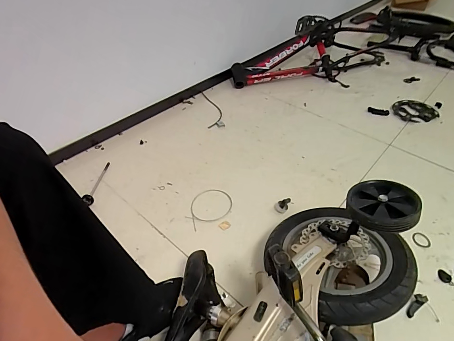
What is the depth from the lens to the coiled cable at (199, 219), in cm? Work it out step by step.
Edge pixels: (191, 218), (231, 198)
Real size across the line of sight ≈ 13.0 cm
Size in pixels = √((231 − 191)² + (218 − 198)²) = 45 px
Focal length ≈ 290 px
Depth = focal length × real size ÷ size in pixels = 290 × 13.0 ÷ 45 = 83.8 cm
